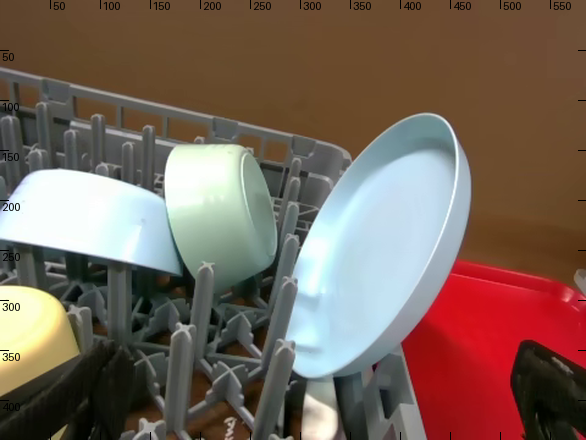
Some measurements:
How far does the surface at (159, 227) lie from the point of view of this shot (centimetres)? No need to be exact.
Approx. 25 cm.
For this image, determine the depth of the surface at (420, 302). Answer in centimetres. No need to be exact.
Approx. 18 cm.
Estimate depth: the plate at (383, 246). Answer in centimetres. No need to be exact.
Approx. 28 cm.
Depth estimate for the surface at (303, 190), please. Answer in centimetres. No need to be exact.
Approx. 50 cm.
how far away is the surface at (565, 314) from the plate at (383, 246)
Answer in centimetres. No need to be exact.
Approx. 32 cm.
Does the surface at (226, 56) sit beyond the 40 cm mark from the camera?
Yes.
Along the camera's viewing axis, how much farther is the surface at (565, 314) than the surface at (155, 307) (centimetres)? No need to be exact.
Approx. 14 cm.
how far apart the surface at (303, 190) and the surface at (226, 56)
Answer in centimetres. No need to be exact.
Approx. 22 cm.
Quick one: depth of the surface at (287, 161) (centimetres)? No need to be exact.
Approx. 48 cm.
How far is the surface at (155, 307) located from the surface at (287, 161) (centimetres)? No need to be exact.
Approx. 24 cm.
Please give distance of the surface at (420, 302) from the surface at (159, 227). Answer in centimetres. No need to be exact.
Approx. 16 cm.
